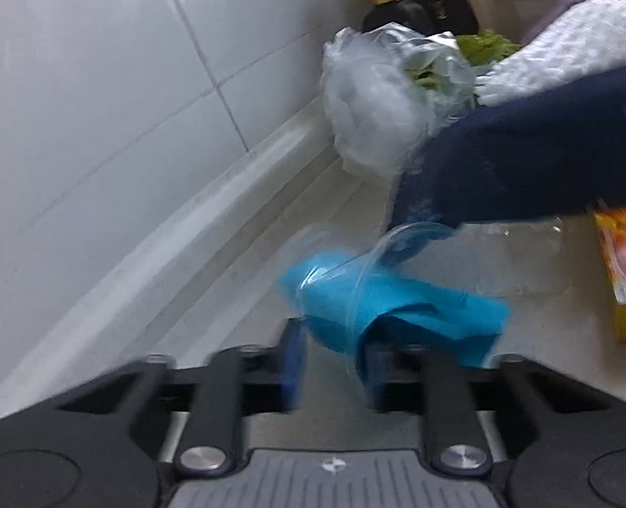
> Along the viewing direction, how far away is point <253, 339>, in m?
0.208 m.
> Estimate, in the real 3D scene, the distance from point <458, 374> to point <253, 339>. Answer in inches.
5.4 in.
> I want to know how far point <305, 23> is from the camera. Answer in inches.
11.7 in.
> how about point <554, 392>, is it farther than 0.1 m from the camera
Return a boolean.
False
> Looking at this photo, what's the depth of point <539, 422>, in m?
0.062 m.
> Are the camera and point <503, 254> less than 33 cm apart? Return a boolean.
True
